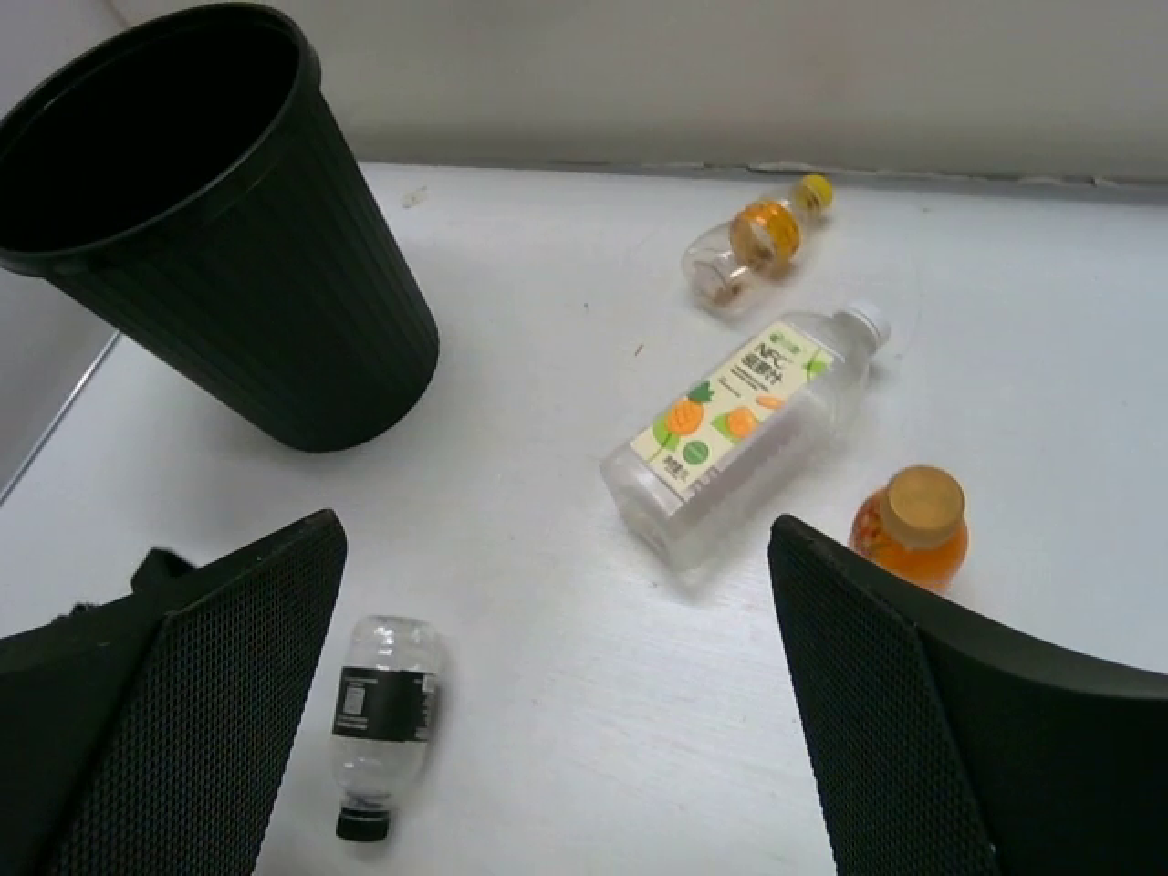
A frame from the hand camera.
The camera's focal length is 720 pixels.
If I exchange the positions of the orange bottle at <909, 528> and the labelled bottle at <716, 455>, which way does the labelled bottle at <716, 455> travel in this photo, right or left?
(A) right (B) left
A
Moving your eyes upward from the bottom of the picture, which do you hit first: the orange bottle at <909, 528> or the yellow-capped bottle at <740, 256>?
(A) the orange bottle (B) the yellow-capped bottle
A
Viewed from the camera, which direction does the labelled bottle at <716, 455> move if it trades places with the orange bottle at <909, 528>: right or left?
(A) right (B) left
A
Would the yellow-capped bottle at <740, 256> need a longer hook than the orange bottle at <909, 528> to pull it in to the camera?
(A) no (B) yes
B
